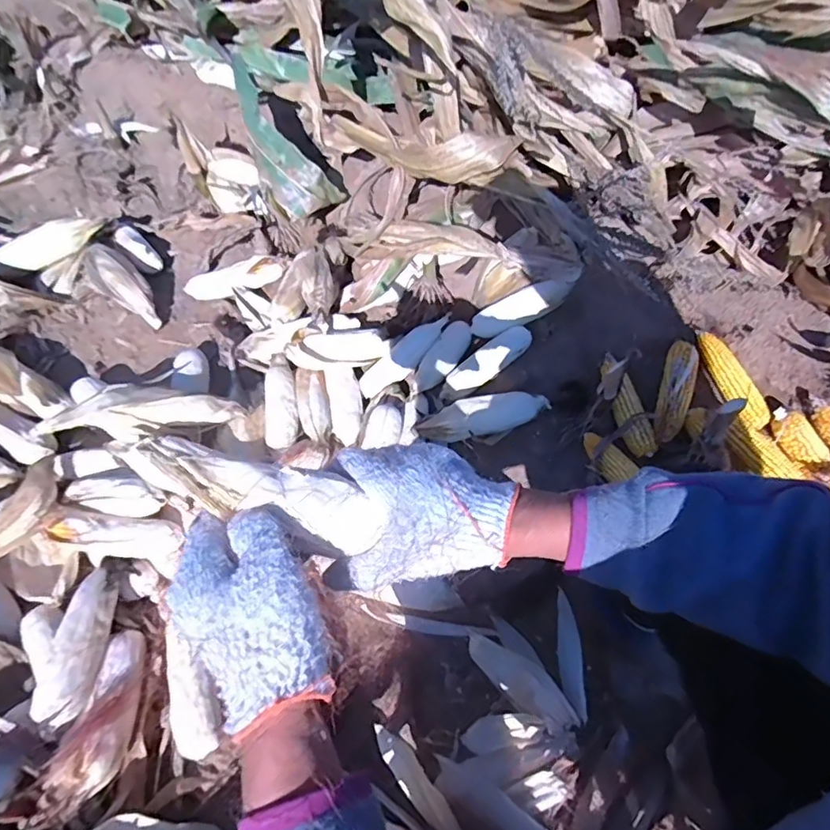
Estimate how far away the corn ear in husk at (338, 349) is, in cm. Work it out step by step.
Edges: (285, 353), (390, 345)
Real span ≈ 18.6 cm
Span in pixels = √((390 - 285)² + (353 - 345)²) = 105 px
Focal length ≈ 540 px
Depth = focal length · real span / span in pixels = 540 · 18.6 / 105 = 95.7 cm
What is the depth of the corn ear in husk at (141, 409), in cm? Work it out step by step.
Edges: (36, 429), (245, 409)
Real span ≈ 33.0 cm
Span in pixels = √((245 - 36)² + (429 - 409)²) = 210 px
Depth = focal length · real span / span in pixels = 540 · 33.0 / 210 = 84.9 cm
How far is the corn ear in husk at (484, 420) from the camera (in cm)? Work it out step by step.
Edges: (417, 429), (549, 403)
Real span ≈ 22.6 cm
Span in pixels = √((549 - 417)² + (429 - 403)²) = 135 px
Depth = focal length · real span / span in pixels = 540 · 22.6 / 135 = 90.4 cm
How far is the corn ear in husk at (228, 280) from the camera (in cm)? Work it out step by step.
Edges: (187, 294), (286, 260)
Real span ≈ 20.8 cm
Span in pixels = √((286 - 187)² + (294 - 260)²) = 105 px
Depth = focal length · real span / span in pixels = 540 · 20.8 / 105 = 107.0 cm
